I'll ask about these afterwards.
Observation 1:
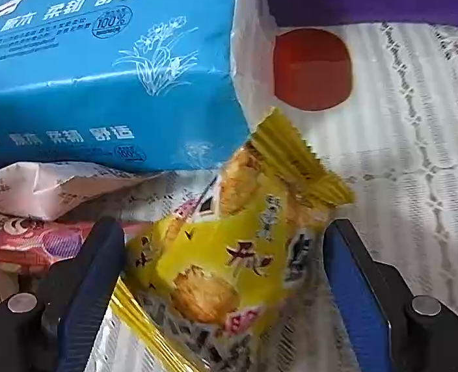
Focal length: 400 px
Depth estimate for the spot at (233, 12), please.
4.9 in.
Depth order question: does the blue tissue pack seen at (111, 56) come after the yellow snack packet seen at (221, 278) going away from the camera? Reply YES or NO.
YES
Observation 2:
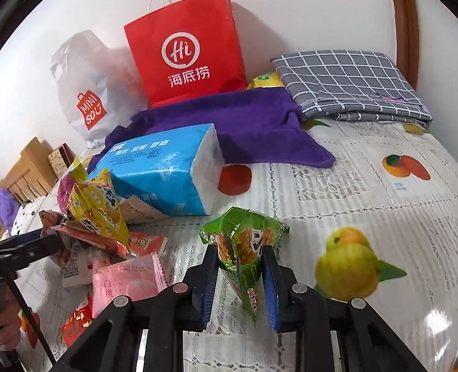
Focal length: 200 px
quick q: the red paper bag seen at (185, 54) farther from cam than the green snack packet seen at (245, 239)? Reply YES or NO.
YES
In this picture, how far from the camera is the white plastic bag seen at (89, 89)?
About 13.5 in from the camera.
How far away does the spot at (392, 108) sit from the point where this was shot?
9.7 in or so.
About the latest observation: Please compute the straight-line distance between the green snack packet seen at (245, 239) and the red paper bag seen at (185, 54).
Roughly 15.7 in in a straight line.
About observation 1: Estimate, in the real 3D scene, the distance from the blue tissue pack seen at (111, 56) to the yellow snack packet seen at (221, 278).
It's about 3.2 in.
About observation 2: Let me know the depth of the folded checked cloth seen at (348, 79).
About 12.7 in from the camera.
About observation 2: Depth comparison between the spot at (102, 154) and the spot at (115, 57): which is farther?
It would be the spot at (115, 57).
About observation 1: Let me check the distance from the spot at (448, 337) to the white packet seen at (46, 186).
Roughly 5.2 in in a straight line.
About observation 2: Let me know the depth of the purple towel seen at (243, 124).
Depth: 12.4 in.
